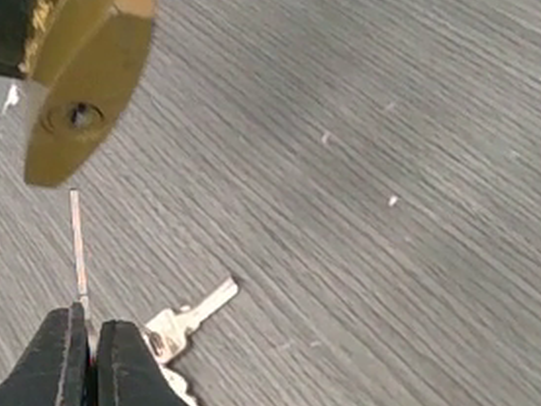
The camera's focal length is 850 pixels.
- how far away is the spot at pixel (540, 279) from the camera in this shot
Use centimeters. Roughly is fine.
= 24
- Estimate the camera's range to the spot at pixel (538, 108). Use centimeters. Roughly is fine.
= 26
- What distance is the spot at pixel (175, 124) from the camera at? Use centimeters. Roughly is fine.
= 33
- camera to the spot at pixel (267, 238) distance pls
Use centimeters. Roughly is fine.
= 29
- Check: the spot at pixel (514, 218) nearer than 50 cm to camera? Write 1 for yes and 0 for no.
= 1
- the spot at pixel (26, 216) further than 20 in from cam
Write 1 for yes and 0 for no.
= 0
